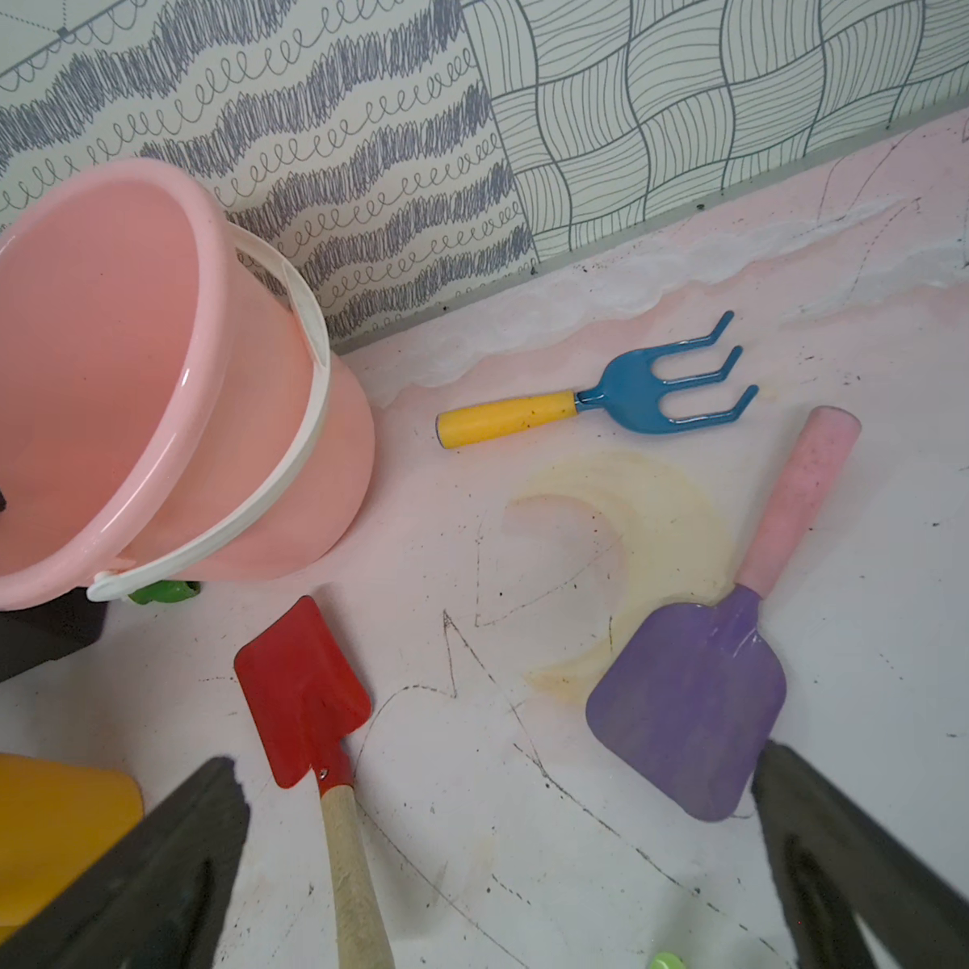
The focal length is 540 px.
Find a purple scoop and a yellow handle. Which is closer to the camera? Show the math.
Purple scoop: pixel (680, 708), depth: about 26.1 cm
Yellow handle: pixel (470, 425), depth: about 38.5 cm
Comparison: 26.1 < 38.5
Answer: purple scoop
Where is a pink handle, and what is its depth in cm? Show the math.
Position in the image: (831, 432)
Opposite edges: (749, 588), (842, 409)
Size in the image = sqrt((842 - 749)^2 + (588 - 409)^2) = 202 px
Actual size: about 9.9 cm
Distance from the camera = focal length * actual size / size in the image = 540 * 9.9 / 202 = 26.5 cm
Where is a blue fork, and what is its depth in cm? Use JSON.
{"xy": [631, 392], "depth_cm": 36.8}
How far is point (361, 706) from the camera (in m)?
0.321
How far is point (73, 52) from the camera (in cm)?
35.3
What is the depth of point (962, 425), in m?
0.292
